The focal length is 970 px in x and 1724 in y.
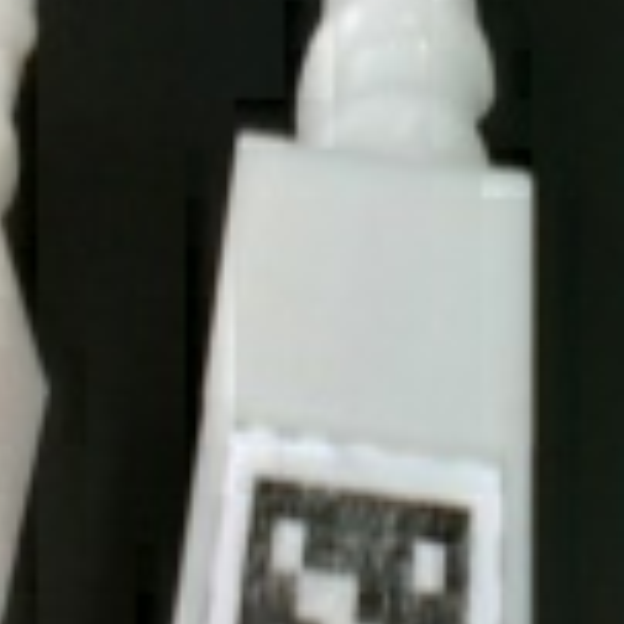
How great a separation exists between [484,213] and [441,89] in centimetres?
2.3

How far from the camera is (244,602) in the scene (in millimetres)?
81

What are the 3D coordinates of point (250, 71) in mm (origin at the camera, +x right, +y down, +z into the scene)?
(-9, -19, 143)

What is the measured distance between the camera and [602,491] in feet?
0.388

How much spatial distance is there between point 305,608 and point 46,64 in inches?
3.15

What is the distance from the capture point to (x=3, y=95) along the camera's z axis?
11.7cm

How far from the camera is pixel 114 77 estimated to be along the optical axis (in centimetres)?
14.3

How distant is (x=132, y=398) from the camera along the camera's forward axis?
0.126 metres

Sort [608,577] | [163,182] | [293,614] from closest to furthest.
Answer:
[293,614]
[608,577]
[163,182]

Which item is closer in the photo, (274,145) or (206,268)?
(274,145)

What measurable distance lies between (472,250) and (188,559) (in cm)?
3.2

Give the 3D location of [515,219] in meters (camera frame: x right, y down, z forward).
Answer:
(0.020, -0.005, 0.096)

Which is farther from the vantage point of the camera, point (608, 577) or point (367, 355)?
point (608, 577)

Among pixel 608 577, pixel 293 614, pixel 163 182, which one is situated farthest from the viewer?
pixel 163 182

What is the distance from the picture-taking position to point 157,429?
12.4 centimetres

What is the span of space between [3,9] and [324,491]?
56 millimetres

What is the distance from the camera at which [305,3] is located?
0.482 ft

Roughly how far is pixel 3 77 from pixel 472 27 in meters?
0.056

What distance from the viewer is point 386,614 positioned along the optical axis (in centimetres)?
8.0

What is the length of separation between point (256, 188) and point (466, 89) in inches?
1.34

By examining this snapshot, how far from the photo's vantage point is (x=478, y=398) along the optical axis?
88mm

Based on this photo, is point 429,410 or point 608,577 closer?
point 429,410

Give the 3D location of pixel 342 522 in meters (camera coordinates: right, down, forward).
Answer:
(0.003, 0.010, 0.084)
